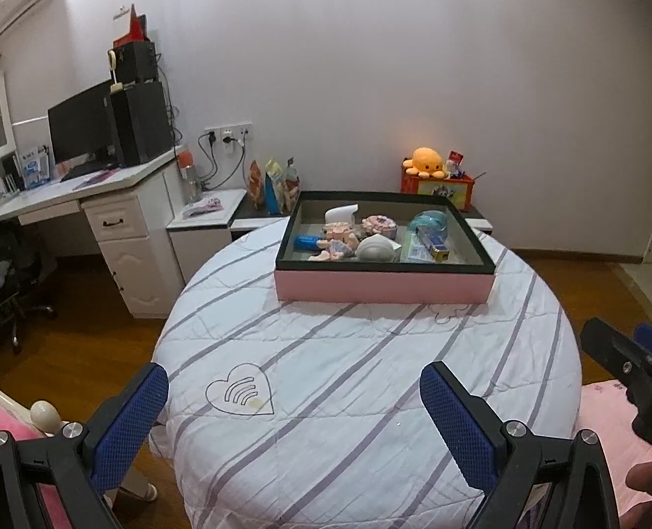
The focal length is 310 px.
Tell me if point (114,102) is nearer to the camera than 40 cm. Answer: nope
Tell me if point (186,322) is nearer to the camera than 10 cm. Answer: nope
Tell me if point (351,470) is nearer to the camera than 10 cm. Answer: nope
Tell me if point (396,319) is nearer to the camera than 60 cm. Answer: yep
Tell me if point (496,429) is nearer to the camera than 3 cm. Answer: nope
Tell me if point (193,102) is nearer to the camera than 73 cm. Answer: nope
